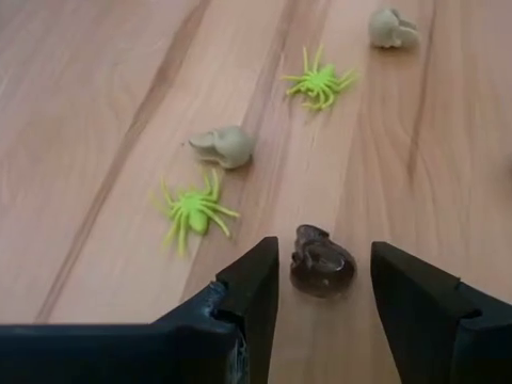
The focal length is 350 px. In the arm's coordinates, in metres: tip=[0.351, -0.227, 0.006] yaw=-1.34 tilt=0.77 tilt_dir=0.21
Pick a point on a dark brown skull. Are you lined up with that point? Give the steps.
Dark brown skull: pixel (322, 261)
Where the gripper would land if lowered straight down: (319, 255)
Error right in the picture ≈ 0.001 m
Error up in the picture ≈ -0.002 m
Picture right, in the arm's axes = (cos(yaw), sin(yaw)) = (cos(-1.34), sin(-1.34)) = (0.229, -0.973)
Picture up, in the arm's axes = (-sin(yaw), cos(yaw)) = (0.973, 0.229)
Move = error right · picture right + error up · picture up = 0.001 · (0.229, -0.973) + (-0.002) · (0.973, 0.229) = (-0.002, -0.001) m
Target = tip + move = (0.351, -0.227) + (-0.002, -0.001) = (0.349, -0.228) m
Distance to move = √((-0.002)² + (-0.001)²) = 0.002 m
Lined up (within 0.02 m)? 0.002 < 0.02, so yes
